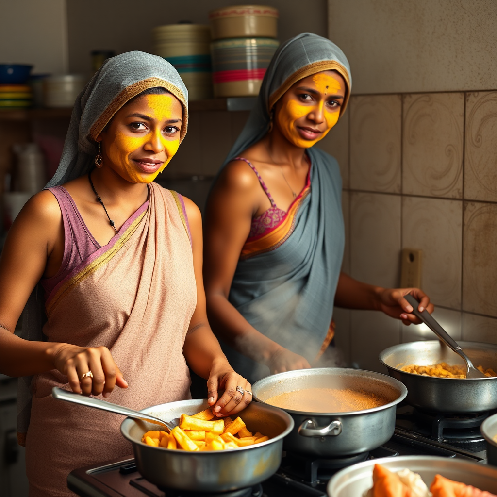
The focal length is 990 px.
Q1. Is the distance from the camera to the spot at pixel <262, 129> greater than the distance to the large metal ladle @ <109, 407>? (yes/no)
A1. Yes.

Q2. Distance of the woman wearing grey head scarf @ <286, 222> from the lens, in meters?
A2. 2.328 meters.

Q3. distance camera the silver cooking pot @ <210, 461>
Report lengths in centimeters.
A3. 156.5 centimeters.

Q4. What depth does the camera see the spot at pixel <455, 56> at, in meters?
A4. 2.299 meters.

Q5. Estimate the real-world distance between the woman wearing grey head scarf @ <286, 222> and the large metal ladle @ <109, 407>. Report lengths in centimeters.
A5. 81.1 centimeters.

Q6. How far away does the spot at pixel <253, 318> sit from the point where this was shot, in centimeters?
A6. 236.3 centimeters.

